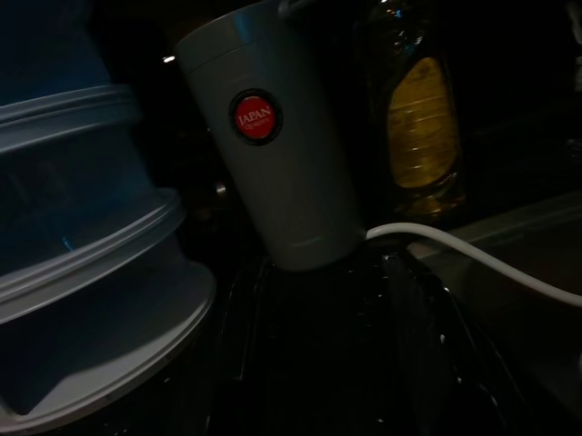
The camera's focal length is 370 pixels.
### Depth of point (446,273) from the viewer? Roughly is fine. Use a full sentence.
Relative to the camera, point (446,273) sits at a depth of 14 inches.

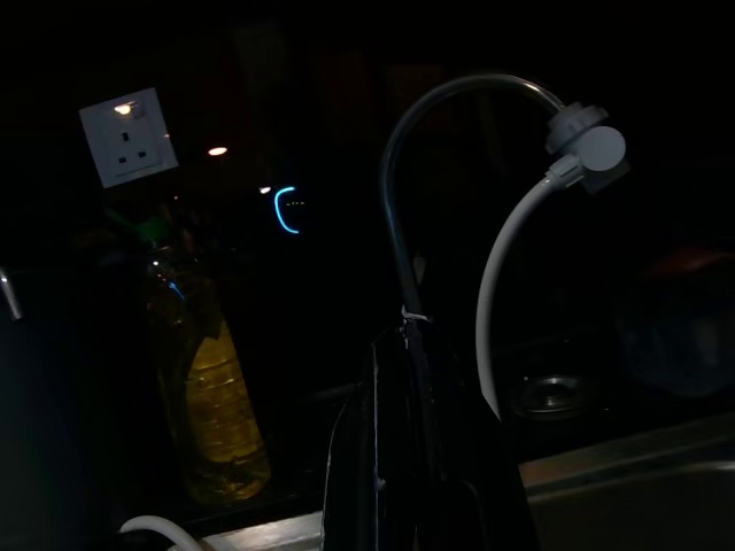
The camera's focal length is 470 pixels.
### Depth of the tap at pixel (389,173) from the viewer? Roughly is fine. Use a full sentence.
Relative to the camera, the tap at pixel (389,173) sits at a depth of 16 inches.

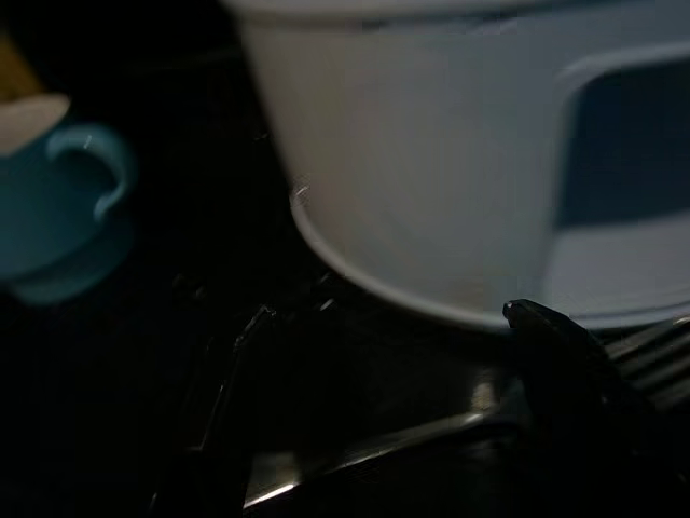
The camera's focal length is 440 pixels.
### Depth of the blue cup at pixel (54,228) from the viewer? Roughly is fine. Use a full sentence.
Relative to the camera, the blue cup at pixel (54,228) sits at a depth of 8 inches.

